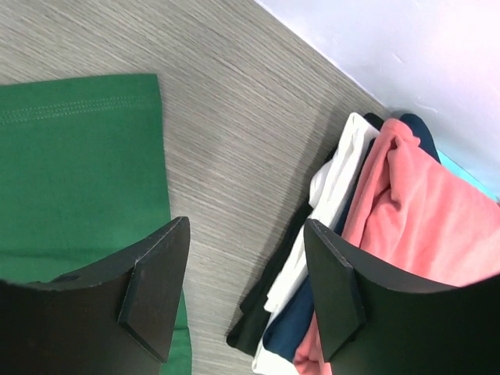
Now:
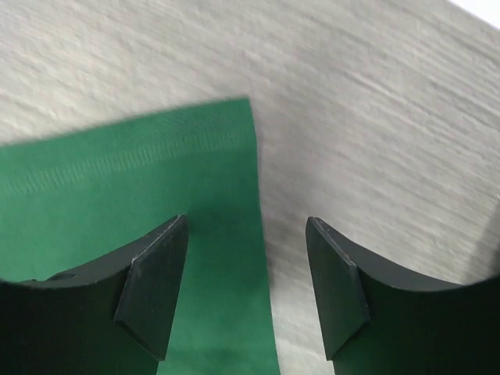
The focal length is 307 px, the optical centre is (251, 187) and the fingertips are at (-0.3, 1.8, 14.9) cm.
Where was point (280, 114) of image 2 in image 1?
[172, 79]
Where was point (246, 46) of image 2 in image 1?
[147, 31]
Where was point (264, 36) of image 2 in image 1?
[159, 25]
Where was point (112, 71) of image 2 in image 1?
[40, 34]
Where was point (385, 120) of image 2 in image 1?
[239, 90]
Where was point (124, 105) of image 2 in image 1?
[51, 63]
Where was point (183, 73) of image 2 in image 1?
[100, 43]
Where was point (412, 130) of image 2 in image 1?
[256, 98]
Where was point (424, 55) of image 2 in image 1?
[263, 52]
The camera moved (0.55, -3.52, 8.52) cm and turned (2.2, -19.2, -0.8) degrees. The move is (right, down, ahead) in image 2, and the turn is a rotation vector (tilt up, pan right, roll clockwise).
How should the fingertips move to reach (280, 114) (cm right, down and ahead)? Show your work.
In image 1: (172, 79)
Lens distortion: small, but the parallax is too slight for a reliable depth
Depth by eye ≈ 15.6 cm
Right of the camera = (x − centre x) × depth / focal length = (280 − 251) × 15.6 / 307 = 1.5 cm
Down from the camera = (y − centre y) × depth / focal length = (114 − 187) × 15.6 / 307 = -3.7 cm
Offset = (right, down, depth) − fingertips = (1.5, -3.7, 15.6) − (-0.3, 1.8, 14.9) = (1.8, -5.5, 0.7) cm
Is that point where the fingertips would close? no
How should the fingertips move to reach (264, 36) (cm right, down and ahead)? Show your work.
In image 1: (159, 25)
Lens distortion: small
With the camera's turn undone = (159, 25) rotated by (-2.2, 19.2, 0.8) degrees = (267, 45)
Parallax in y = 45 − 36 = 9 px, too small to triangulate
Depth by eye ≈ 15.3 cm
Right of the camera = (x − centre x) × depth / focal length = (264 − 251) × 15.3 / 307 = 0.6 cm
Down from the camera = (y − centre y) × depth / focal length = (36 − 187) × 15.3 / 307 = -7.5 cm
Offset = (right, down, depth) − fingertips = (0.6, -7.5, 15.3) − (-0.3, 1.8, 14.9) = (0.9, -9.3, 0.4) cm
Is that point where the fingertips would close? no
